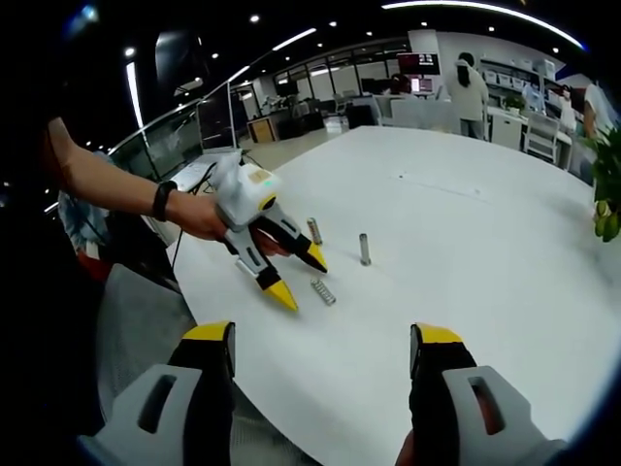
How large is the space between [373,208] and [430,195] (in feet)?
0.48

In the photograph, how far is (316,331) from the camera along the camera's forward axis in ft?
0.83

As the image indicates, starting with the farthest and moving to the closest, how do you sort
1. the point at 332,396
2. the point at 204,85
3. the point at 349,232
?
1. the point at 204,85
2. the point at 349,232
3. the point at 332,396

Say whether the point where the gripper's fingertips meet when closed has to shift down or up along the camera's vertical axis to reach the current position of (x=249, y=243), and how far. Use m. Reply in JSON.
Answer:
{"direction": "up", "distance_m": 0.055}

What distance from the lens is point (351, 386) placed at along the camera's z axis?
187 mm

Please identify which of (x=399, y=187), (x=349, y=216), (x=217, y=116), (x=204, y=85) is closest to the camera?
(x=349, y=216)

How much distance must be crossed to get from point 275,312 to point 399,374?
0.644ft

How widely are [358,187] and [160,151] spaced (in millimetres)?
6424

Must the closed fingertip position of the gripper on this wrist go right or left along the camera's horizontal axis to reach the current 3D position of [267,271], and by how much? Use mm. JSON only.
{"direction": "left", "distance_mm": 67}

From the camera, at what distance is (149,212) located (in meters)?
0.23

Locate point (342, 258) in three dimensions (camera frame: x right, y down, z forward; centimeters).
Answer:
(3.9, 3.6, 34.5)

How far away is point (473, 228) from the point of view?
314 mm

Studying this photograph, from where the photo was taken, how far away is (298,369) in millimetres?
217

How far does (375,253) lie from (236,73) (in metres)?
6.70

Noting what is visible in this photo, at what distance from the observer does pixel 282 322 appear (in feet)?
0.90

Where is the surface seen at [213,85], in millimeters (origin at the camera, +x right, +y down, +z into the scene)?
(-3054, -4415, 4196)

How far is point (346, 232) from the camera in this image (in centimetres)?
39.3

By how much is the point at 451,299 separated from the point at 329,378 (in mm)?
192

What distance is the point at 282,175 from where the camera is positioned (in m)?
0.71

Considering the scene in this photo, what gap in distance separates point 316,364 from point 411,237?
0.26 m

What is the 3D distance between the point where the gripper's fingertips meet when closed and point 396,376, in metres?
0.14

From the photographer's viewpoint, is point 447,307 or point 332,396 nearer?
point 332,396

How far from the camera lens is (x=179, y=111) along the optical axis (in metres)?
4.11

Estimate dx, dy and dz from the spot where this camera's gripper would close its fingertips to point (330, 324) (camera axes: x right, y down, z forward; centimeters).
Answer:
(1.2, 5.5, 13.2)

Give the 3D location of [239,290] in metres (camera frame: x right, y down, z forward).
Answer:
(-0.142, 0.095, 0.340)

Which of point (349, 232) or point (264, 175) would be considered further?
point (349, 232)

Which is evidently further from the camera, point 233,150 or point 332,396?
point 233,150
